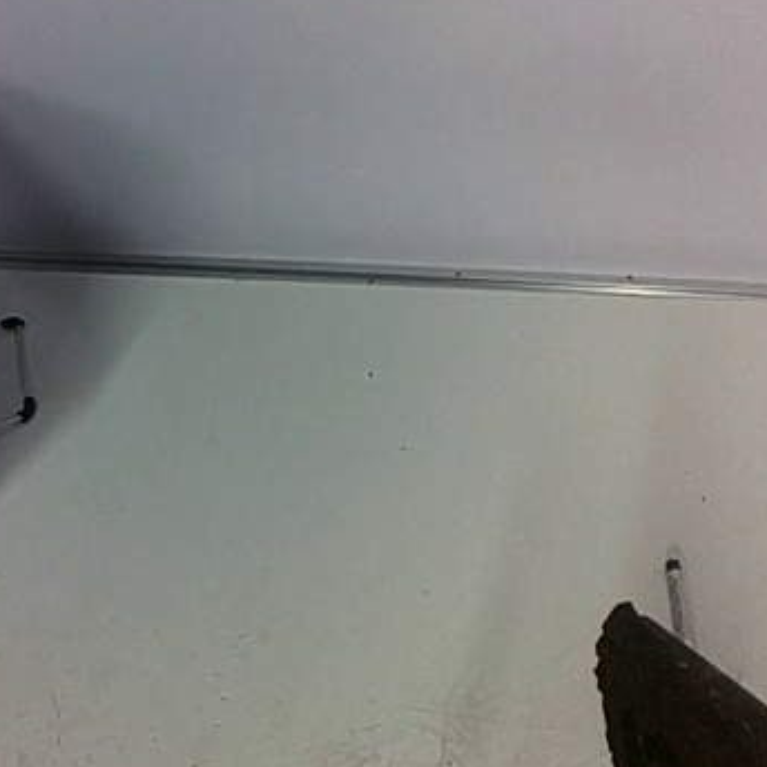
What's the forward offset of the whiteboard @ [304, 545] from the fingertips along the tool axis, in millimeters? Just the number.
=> 318
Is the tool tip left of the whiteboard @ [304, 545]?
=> Yep.
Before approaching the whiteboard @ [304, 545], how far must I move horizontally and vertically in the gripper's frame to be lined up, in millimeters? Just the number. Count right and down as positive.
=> 17, 297
